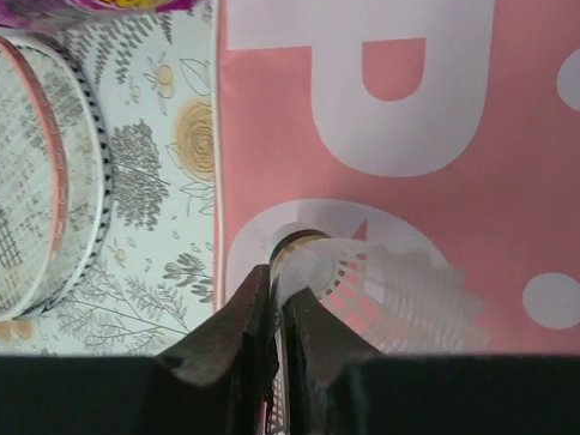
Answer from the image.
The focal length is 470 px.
- If you measured straight from the point at (466, 322) to the point at (411, 97) with a ruler, what would you get? Tell me briefly.
- Around 8.0 cm, point to point.
- If you measured straight from the point at (320, 85) to the point at (261, 211) with a ruler, what would you get? Tell me briefly.
- Around 5.8 cm, point to point.
- If you measured straight from the point at (348, 109) to the point at (248, 11) with a ruler, what would you get? Tell me briefly.
- Around 5.8 cm, point to point.
- Has the point at (258, 206) got more than 50 cm of space between it and the camera?
- no
- Please determine whether the point at (466, 322) is closer to the camera than the point at (261, 211).
- yes
- 14 cm — is the point at (248, 11) closer than that to the camera?
- no
- Determine whether the point at (320, 85) is located at a distance greater than 11 cm from the camera.
- yes
